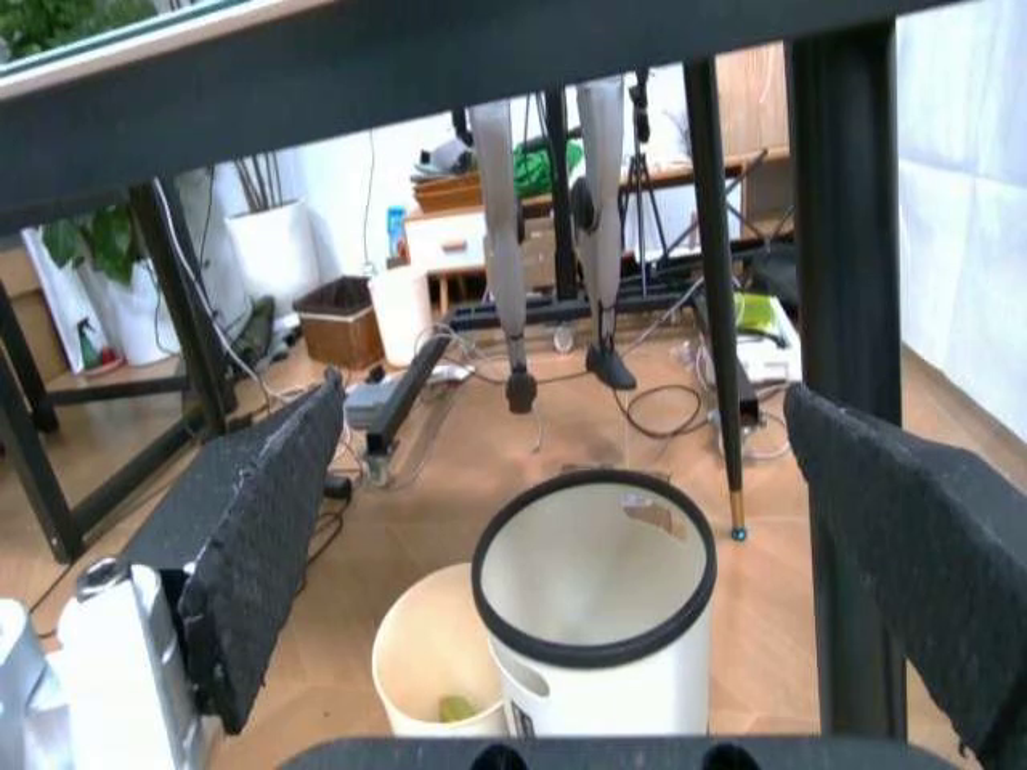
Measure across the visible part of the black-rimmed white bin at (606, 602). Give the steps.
Actual size ≈ 19.0 cm
Edge pixels: (476, 604), (708, 601)
Size in pixels = √((708 - 476)² + (604 - 601)²) = 232 px
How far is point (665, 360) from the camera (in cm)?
181.5
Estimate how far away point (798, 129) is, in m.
0.245
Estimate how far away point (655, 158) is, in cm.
231.6
